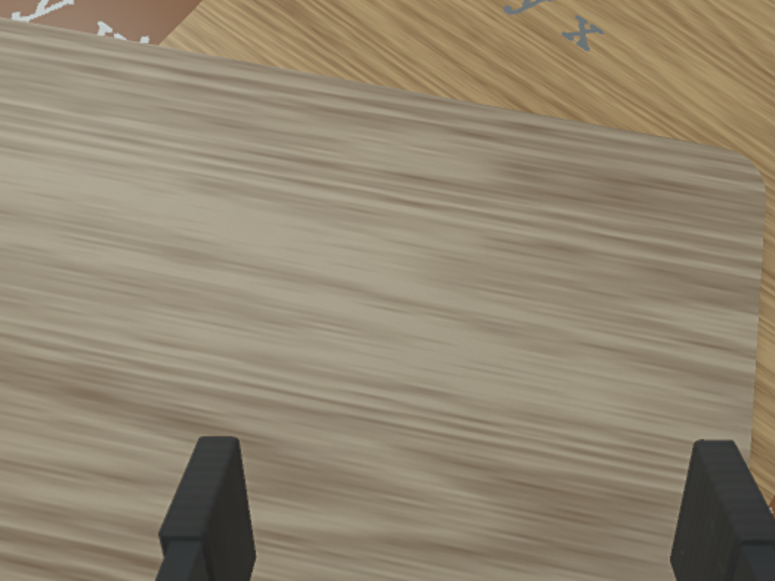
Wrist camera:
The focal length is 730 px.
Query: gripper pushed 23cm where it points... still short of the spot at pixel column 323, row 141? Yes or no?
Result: no
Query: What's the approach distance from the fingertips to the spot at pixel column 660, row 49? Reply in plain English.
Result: 16.0cm from the fingertips.
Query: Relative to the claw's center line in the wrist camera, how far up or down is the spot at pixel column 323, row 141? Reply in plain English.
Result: 1.2cm up in the tool frame.
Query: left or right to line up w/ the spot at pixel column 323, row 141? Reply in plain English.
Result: Easy: left.
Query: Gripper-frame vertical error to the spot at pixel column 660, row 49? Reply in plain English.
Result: Move 3.4cm up.
